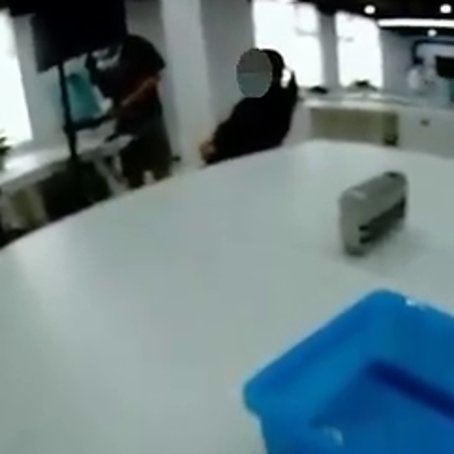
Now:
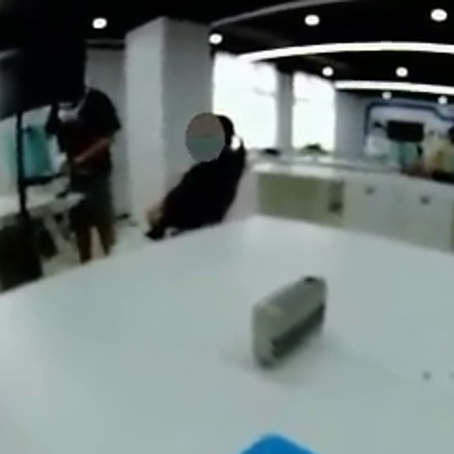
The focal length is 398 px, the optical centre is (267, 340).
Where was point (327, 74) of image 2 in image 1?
[369, 12]
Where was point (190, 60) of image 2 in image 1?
[228, 3]
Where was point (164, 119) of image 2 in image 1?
[207, 60]
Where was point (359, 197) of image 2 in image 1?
[414, 129]
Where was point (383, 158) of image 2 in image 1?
[434, 95]
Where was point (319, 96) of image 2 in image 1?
[363, 35]
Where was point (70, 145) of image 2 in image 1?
[113, 91]
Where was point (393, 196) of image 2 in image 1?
[448, 128]
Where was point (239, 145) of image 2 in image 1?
[290, 78]
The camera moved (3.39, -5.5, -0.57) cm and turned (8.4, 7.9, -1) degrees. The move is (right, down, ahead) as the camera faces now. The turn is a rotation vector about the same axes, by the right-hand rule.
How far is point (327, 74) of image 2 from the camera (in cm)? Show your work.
In image 1: (369, 12)
Lens distortion: too large to triangulate
Depth by eye ≈ 503.8 cm
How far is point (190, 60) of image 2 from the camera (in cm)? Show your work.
In image 1: (228, 3)
Lens distortion: too large to triangulate
Depth by eye ≈ 320.7 cm
